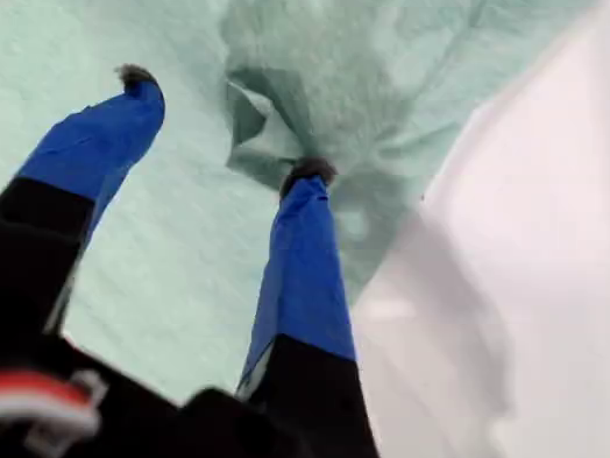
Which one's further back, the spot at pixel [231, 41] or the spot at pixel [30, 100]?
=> spot at pixel [30, 100]
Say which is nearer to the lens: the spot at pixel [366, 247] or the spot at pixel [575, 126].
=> spot at pixel [575, 126]
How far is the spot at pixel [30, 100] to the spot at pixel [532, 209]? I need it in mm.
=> 254
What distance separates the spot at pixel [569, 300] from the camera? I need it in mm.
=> 229
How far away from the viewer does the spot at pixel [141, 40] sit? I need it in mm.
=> 267
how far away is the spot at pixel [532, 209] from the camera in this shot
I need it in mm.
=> 219
